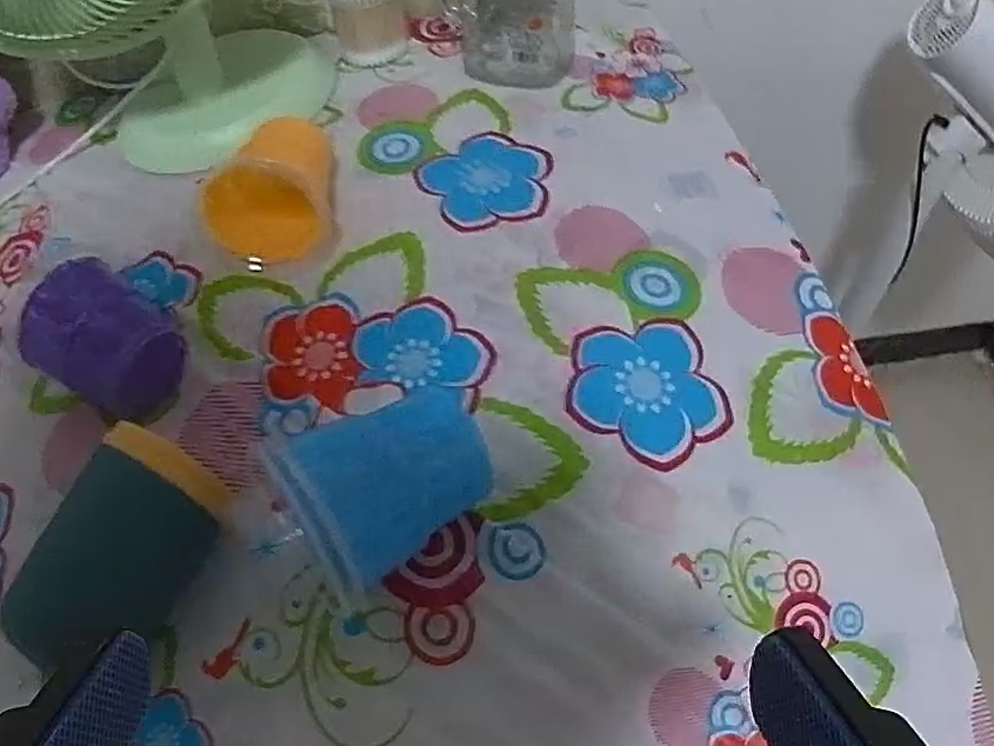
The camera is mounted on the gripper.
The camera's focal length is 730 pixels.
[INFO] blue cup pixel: (x=385, y=486)
